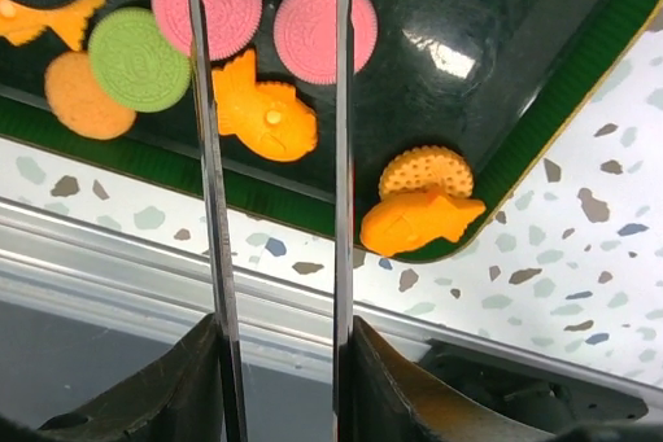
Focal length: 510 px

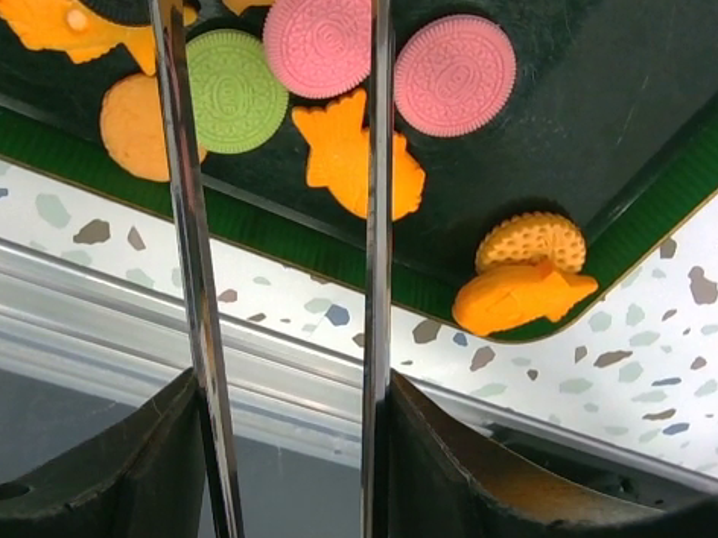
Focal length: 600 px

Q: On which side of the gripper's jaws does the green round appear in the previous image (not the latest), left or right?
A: Left.
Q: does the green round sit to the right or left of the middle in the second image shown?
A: Left.
